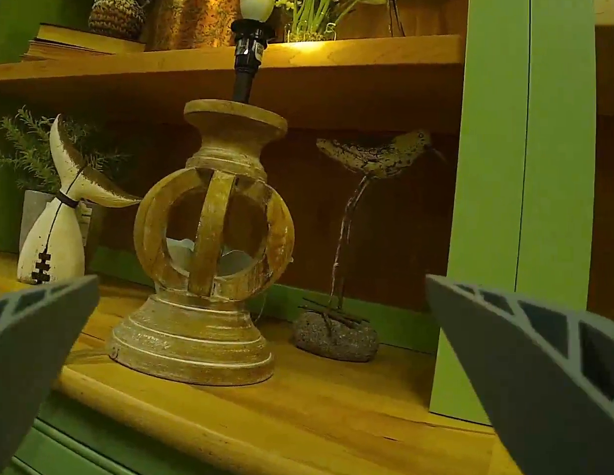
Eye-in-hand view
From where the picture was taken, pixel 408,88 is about 19.3 inches away.
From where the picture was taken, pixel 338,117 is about 24.8 inches away.
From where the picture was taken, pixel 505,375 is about 3.4 inches away.
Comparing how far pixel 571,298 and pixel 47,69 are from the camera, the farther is pixel 47,69.
